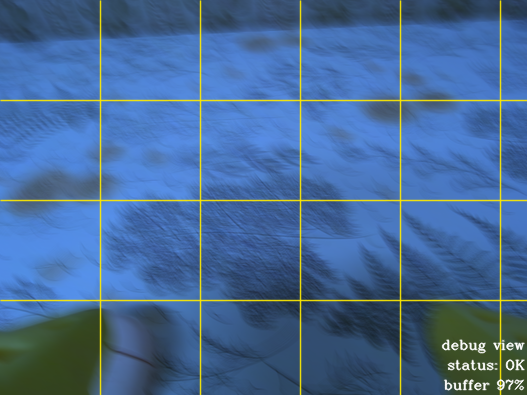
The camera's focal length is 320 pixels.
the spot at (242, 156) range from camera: 9.7 inches
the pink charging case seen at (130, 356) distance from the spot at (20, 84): 14.1 inches
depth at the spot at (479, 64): 11.9 inches
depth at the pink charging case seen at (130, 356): 5.5 inches
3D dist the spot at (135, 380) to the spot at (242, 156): 6.3 inches
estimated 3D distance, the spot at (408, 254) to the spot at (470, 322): 4.3 inches
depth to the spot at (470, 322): 3.0 inches
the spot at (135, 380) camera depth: 5.3 inches
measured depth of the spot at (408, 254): 7.2 inches
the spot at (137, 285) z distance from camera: 7.2 inches
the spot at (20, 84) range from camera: 13.9 inches
